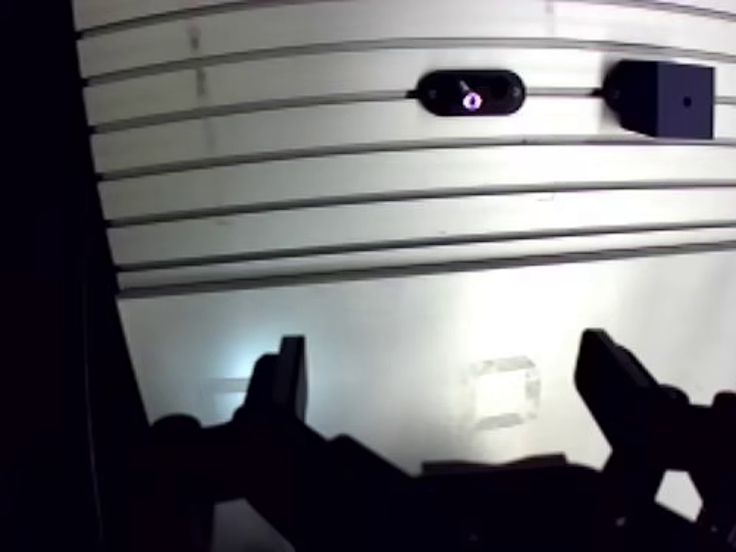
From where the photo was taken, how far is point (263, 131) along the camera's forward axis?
52.1 cm

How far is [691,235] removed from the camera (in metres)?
0.593

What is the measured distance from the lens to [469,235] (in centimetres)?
57.6

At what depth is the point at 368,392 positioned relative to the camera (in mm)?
617

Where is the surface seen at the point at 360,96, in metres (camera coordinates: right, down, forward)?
(-0.006, -0.172, 0.520)

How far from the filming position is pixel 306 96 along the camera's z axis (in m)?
0.512

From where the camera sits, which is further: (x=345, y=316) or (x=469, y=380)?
(x=469, y=380)

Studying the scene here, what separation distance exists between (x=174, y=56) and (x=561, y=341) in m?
0.510

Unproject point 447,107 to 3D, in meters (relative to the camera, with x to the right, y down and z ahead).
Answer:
(0.075, -0.157, 0.510)

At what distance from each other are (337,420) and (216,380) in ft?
0.473

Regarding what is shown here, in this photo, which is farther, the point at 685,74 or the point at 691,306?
the point at 691,306

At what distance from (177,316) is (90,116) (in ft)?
0.746

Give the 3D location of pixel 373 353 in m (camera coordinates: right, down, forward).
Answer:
(0.006, 0.082, 0.600)

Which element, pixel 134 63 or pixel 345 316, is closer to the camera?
pixel 134 63

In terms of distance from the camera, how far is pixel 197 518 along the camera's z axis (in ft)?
0.320

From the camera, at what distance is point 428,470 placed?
66.3cm

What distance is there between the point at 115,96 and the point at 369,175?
10.45 inches

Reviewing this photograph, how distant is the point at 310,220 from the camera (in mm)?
556

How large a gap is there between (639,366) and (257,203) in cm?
45.3

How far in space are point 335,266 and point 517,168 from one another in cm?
21.1

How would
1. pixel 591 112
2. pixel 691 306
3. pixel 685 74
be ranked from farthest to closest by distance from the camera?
1. pixel 691 306
2. pixel 591 112
3. pixel 685 74

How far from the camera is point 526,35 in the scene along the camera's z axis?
1.650 feet

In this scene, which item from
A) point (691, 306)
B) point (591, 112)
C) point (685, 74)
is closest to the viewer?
point (685, 74)
